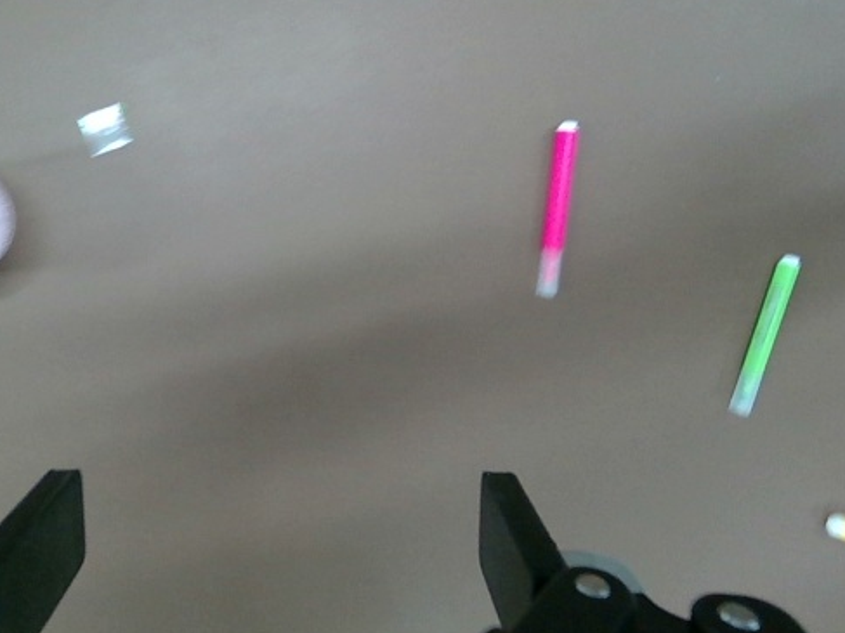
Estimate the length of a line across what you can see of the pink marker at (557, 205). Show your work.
Real size: about 13.6 cm
Edge pixels: (547, 297), (568, 120)
Size in the image = sqrt((568 - 547)^2 + (297 - 120)^2) = 178 px
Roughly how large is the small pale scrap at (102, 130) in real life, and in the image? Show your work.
Real size: about 3.2 cm
Edge pixels: (84, 137), (127, 123)
Size in the image = sqrt((127 - 84)^2 + (137 - 123)^2) = 45 px
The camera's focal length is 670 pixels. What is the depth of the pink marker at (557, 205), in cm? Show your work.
Depth = focal length * real size / size in the image = 670 * 13.6 / 178 = 51.2 cm
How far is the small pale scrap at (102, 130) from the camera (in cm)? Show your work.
Depth = focal length * real size / size in the image = 670 * 3.2 / 45 = 47.6 cm
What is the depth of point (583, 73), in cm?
50.3
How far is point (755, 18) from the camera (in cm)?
51.0
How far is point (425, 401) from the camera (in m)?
0.521
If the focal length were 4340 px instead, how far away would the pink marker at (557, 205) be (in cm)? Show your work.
Depth = focal length * real size / size in the image = 4340 * 13.6 / 178 = 331.6 cm
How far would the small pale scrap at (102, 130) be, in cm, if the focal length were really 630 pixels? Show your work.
Depth = focal length * real size / size in the image = 630 * 3.2 / 45 = 44.8 cm
